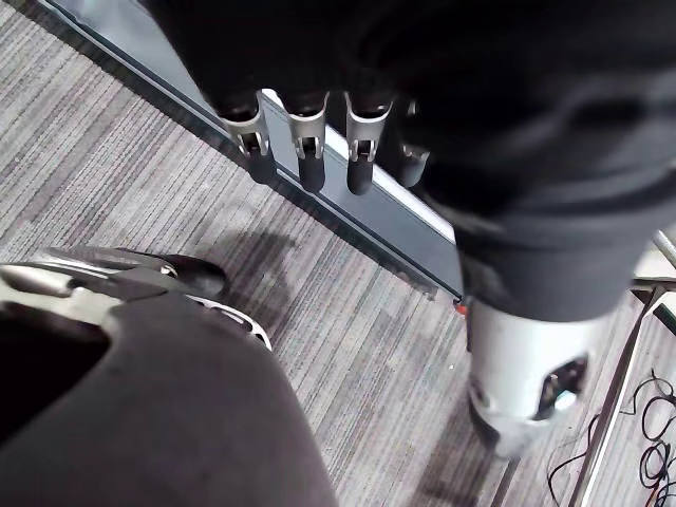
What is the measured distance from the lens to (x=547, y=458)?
0.780m

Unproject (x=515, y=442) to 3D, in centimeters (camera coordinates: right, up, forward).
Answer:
(5.4, -5.7, 10.2)

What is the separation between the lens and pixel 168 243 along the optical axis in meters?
0.527

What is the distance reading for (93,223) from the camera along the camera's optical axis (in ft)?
1.623

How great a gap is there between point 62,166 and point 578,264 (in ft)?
2.134

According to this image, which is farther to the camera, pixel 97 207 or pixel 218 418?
pixel 97 207

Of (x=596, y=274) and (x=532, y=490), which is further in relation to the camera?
(x=532, y=490)

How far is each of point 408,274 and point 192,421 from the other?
0.590 metres

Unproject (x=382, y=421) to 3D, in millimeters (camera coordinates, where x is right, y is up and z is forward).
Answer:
(71, -317, 638)

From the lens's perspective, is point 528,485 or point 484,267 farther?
point 528,485

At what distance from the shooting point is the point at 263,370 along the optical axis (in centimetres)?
13.7

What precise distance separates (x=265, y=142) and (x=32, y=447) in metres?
0.127

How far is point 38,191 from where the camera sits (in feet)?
1.549

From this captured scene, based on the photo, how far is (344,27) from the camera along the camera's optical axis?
0.060m

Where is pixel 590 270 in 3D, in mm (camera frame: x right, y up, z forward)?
(50, -2, 66)

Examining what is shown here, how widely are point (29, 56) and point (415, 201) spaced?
0.626 meters

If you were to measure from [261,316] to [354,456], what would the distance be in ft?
1.080

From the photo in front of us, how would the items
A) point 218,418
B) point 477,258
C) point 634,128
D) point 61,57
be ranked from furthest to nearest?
1. point 61,57
2. point 218,418
3. point 477,258
4. point 634,128

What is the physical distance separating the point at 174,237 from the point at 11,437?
51.2 centimetres

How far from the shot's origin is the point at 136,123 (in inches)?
20.21

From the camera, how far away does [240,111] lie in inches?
4.60

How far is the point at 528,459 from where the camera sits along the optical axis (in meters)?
0.762

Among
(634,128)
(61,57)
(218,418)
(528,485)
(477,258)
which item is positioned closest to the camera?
(634,128)
